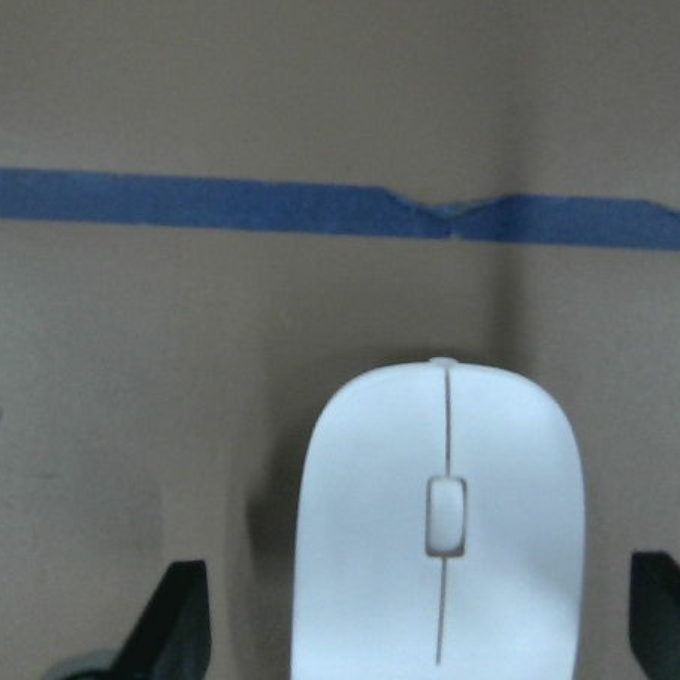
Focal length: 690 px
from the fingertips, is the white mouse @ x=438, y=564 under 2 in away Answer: Yes
